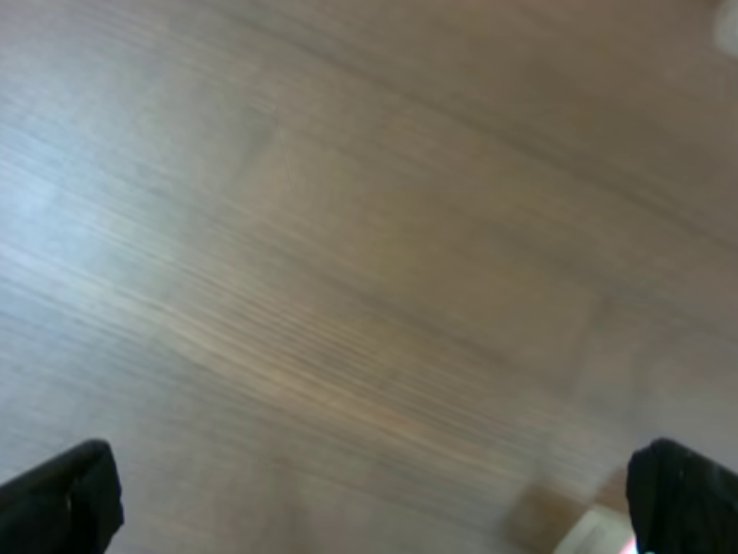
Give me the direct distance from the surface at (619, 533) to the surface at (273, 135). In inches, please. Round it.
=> 8 inches.
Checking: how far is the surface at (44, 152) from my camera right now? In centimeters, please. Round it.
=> 20 centimeters.
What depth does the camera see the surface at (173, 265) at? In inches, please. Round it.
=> 8 inches.
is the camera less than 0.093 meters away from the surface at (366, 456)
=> No.
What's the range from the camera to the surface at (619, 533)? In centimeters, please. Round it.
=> 21 centimeters.
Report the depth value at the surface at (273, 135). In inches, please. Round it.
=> 9 inches.
